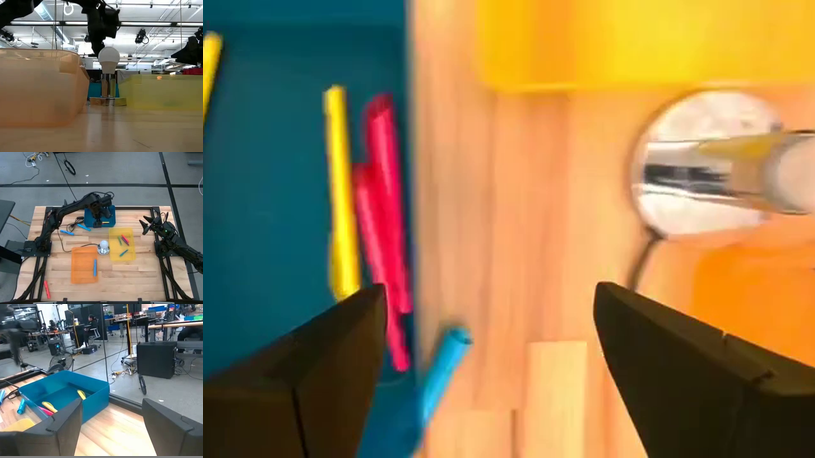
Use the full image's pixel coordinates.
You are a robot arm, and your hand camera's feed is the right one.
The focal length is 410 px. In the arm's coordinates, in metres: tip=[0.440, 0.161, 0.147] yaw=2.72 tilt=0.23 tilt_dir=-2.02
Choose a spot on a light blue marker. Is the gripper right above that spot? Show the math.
Light blue marker: at (445, 363)
Going straight down, the gripper lands at: (472, 233)
Gap right in the picture ≈ -0.018 m
Gap up in the picture ≈ -0.083 m
Picture right, in the arm's axes = (cos(yaw), sin(yaw)) = (cos(2.72), sin(2.72)) = (-0.912, 0.409)
Picture up, in the arm's axes = (-sin(yaw), cos(yaw)) = (-0.409, -0.912)
Move = gap right × picture right + gap up × picture up = -0.018 × (-0.912, 0.409) + (-0.083) × (-0.409, -0.912) = (0.050, 0.068) m
Goal = tip + move = (0.440, 0.161) + (0.050, 0.068) = (0.490, 0.229) m
Length of the move = √(0.050² + 0.068²) = 0.084 m
Lined up (within 0.02 m)? 0.084 ≥ 0.02, so no
